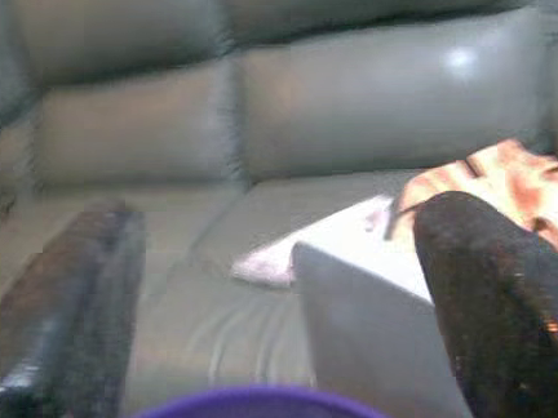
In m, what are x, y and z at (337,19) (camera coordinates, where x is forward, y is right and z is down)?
(0.914, 0.103, -0.334)

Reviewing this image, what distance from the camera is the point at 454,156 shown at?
33.91 inches

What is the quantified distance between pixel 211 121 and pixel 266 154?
139 mm

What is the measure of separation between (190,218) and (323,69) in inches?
13.68

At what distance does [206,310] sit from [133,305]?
596 mm

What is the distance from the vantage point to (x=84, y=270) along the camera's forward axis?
69 millimetres

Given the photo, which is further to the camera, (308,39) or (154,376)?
(308,39)

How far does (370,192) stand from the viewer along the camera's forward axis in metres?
0.835

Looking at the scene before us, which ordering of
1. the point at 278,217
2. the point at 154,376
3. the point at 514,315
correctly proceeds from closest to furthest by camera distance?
1. the point at 514,315
2. the point at 154,376
3. the point at 278,217

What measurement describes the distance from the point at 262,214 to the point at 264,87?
0.258 meters

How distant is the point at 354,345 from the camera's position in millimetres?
396

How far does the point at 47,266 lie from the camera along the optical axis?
0.229ft

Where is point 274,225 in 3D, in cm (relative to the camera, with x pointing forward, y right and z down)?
(81.3, -0.8, 2.4)

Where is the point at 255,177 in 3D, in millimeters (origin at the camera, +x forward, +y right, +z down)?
(992, -46, -61)

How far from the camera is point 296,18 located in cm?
92.5

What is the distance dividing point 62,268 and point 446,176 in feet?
2.421

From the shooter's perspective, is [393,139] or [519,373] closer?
[519,373]

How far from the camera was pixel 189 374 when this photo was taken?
0.604 meters

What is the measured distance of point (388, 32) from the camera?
895 millimetres

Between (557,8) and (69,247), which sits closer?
(69,247)

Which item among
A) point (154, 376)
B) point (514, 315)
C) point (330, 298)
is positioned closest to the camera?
point (514, 315)

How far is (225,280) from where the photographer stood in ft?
2.385

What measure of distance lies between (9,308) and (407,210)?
0.710 metres
